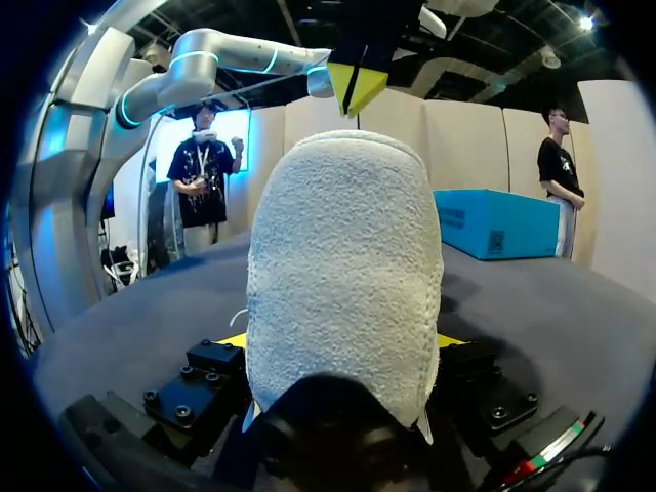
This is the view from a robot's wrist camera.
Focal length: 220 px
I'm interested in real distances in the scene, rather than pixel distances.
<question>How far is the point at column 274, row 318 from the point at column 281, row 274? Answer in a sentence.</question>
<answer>I get 14 mm.</answer>
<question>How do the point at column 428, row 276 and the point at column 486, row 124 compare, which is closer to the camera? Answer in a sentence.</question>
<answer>The point at column 428, row 276 sits closer.</answer>
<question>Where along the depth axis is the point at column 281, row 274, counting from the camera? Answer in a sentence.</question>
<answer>The depth is 65 mm.</answer>
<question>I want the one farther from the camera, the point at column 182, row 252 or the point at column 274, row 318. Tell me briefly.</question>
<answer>Looks like the point at column 182, row 252.</answer>
